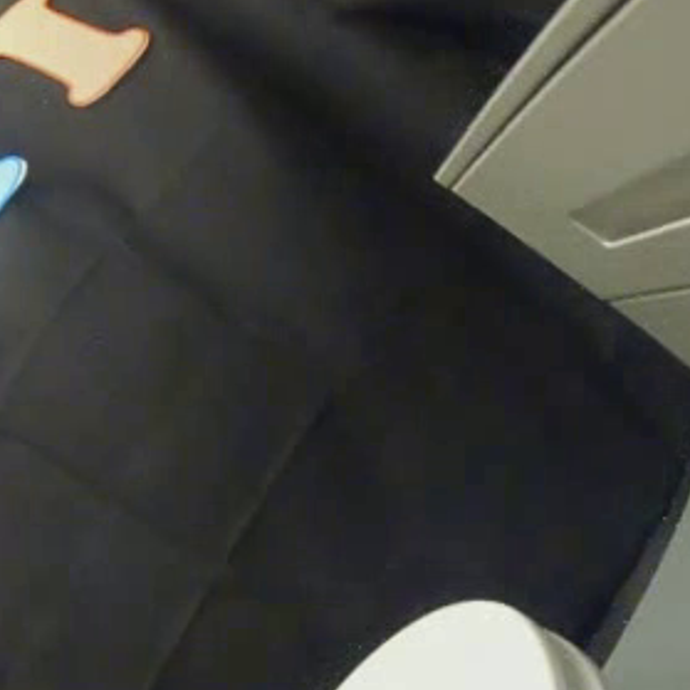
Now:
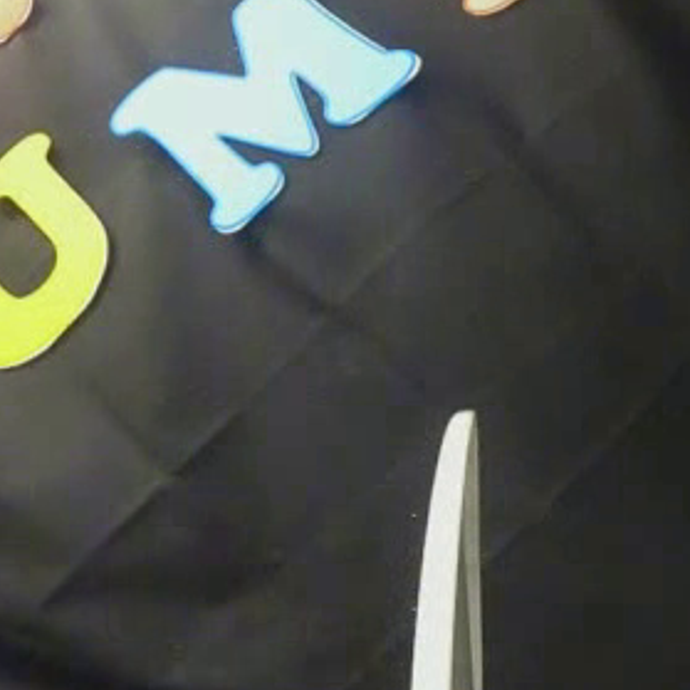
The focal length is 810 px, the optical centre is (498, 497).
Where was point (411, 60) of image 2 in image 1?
[19, 166]
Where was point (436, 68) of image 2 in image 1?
[43, 168]
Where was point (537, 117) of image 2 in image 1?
[147, 191]
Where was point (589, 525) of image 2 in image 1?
[277, 575]
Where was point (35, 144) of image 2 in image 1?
out of view
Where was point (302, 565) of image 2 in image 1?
[22, 666]
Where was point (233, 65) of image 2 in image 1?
out of view
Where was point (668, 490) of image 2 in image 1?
[348, 525]
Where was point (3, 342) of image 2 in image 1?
out of view
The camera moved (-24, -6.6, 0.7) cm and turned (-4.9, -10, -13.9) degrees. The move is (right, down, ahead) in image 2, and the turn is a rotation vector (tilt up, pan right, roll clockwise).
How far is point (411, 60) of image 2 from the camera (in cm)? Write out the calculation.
In image 1: (19, 166)
Lens distortion: too large to triangulate
Depth by eye ~ 94.7 cm
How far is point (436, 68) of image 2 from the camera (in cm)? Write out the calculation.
In image 1: (43, 168)
Lens distortion: too large to triangulate
Depth by eye ~ 95.8 cm
